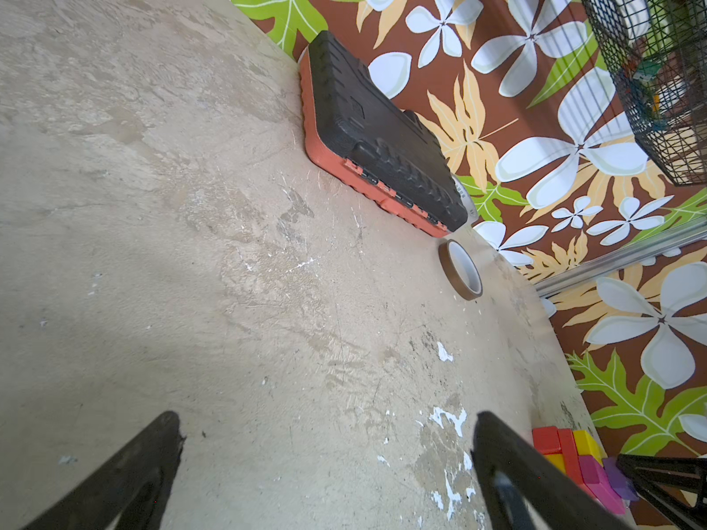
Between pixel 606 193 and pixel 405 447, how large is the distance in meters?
0.692

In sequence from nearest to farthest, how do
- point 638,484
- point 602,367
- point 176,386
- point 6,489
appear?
point 6,489
point 176,386
point 638,484
point 602,367

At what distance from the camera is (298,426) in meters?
0.184

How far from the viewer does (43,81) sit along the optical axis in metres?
0.156

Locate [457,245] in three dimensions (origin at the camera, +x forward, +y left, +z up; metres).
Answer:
(0.500, -0.165, 0.029)

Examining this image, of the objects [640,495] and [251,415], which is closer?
[251,415]

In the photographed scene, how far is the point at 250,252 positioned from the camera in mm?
212

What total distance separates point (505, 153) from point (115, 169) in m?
0.609

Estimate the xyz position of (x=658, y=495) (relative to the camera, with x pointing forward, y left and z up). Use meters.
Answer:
(0.341, -0.313, -0.223)

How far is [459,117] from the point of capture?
1.717 feet

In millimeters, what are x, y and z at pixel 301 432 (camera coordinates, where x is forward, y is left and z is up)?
(183, 33, -97)

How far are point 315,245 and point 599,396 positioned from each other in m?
0.815

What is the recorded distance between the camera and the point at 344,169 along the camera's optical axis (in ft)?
1.073

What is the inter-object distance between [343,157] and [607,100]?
0.485 metres

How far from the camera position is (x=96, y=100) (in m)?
0.174

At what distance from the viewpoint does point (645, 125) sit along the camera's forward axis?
42.1cm

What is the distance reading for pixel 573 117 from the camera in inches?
21.05

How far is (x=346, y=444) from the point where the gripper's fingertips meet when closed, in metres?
0.128

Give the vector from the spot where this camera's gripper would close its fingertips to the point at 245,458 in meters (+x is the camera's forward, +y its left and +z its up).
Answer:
(0.060, 0.048, -0.046)

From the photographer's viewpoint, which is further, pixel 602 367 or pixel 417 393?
pixel 602 367

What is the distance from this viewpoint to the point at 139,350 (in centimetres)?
13.9

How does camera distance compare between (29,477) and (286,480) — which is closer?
(29,477)

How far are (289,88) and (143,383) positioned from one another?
0.344 meters

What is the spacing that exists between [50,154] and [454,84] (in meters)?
0.511

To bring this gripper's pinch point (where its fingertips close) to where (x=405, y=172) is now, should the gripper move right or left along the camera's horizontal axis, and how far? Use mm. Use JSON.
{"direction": "right", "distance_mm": 68}

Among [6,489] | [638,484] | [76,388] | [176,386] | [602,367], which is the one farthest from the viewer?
[602,367]

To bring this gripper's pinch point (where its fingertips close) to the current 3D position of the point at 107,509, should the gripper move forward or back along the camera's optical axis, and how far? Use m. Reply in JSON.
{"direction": "back", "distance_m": 0.034}
